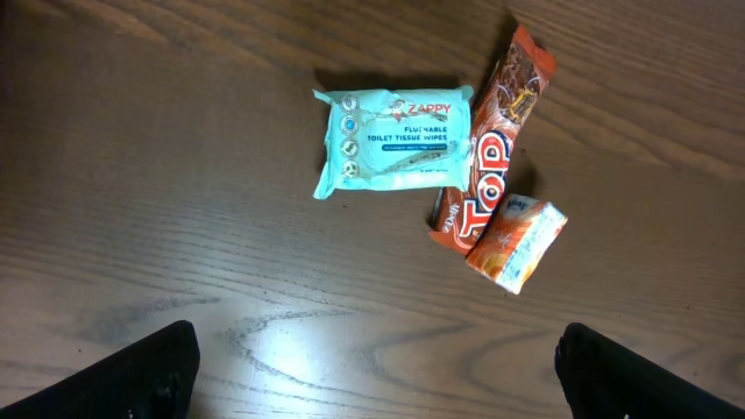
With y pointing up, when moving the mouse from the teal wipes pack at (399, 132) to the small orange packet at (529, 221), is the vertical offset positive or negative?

Negative.

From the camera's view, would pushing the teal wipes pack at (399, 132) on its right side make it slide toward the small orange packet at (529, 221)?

No.

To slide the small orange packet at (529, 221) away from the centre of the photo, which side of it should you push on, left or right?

Left.

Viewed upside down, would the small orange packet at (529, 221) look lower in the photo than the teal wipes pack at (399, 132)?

No.

